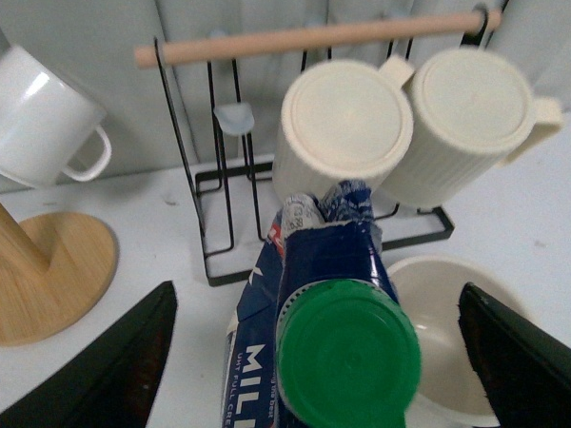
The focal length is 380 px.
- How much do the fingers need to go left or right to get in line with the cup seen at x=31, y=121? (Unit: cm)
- Left: 15.5 centimetres
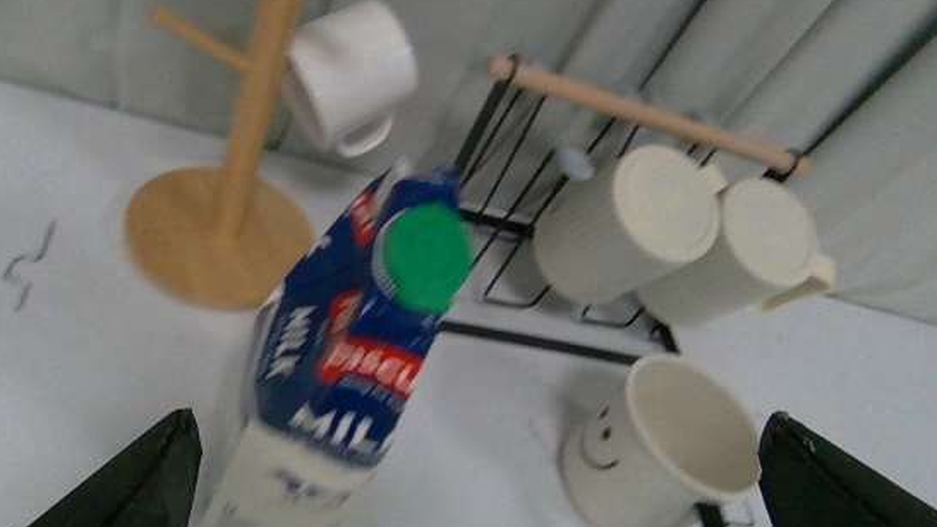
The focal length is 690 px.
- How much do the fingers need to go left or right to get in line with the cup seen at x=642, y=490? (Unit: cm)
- Right: 12.1 centimetres
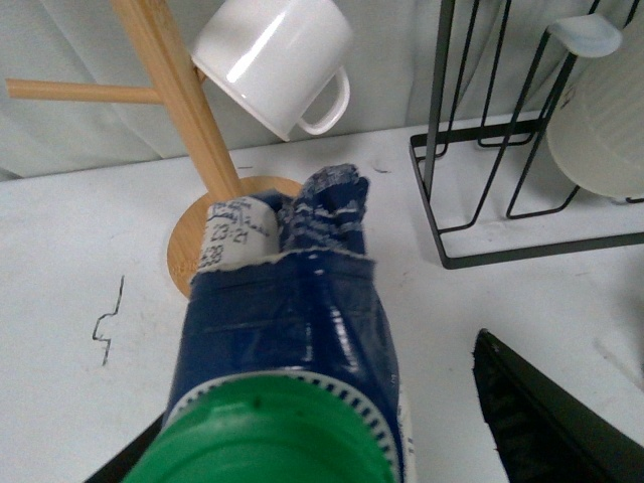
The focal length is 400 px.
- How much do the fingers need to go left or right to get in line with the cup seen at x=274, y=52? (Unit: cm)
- Left: 3.1 centimetres
